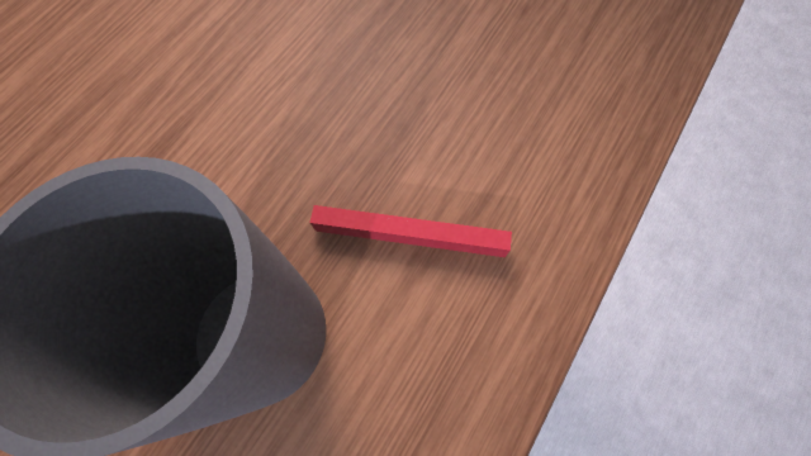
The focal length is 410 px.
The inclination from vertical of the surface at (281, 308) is 1°.
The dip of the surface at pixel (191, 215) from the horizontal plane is 88°.
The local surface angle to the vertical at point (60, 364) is 1°.
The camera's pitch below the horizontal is 70°.
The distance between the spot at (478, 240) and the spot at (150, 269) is 17.9 cm.
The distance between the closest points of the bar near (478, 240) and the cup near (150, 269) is 3.1 cm.
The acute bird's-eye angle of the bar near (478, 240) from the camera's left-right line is 9°.
